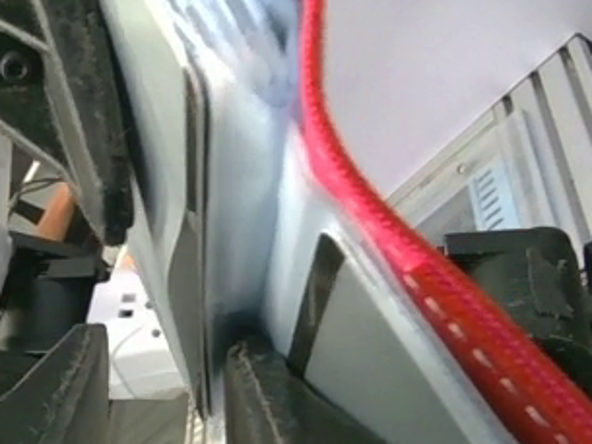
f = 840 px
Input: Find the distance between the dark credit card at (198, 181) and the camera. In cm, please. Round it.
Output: 12 centimetres
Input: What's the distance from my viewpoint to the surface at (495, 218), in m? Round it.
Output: 0.68 metres
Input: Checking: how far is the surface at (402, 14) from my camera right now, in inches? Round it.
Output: 27 inches
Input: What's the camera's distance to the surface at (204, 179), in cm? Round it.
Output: 12 centimetres
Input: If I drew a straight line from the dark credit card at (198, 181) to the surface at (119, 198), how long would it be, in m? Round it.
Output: 0.02 metres
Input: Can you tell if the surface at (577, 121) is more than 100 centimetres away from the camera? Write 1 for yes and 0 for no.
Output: 0
